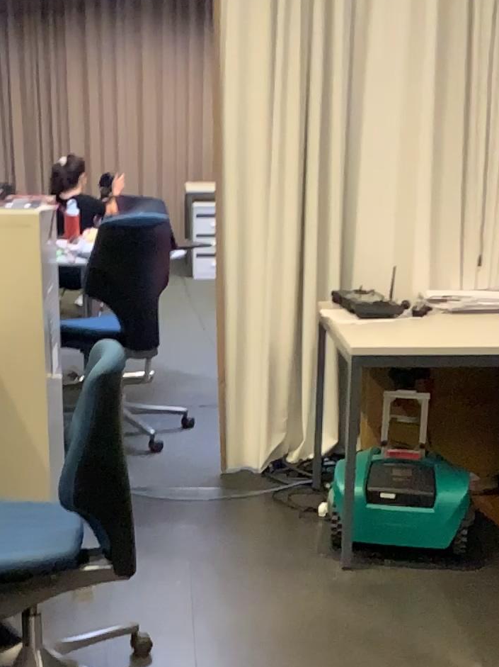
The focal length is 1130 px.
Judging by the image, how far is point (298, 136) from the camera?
14.0 feet

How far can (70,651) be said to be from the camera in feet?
9.62

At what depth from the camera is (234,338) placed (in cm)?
438

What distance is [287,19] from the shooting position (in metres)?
4.17

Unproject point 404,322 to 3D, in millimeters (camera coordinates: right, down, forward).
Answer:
(522, -34, 3877)

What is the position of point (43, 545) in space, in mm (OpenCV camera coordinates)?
(-479, 492, 2584)

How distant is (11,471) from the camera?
3.61 meters

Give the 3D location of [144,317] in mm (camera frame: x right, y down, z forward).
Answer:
(-439, -66, 4727)

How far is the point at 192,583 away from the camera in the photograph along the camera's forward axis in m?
3.47

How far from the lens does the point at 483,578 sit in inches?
141

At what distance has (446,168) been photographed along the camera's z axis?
4.35m

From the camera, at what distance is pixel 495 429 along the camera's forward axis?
4446 millimetres
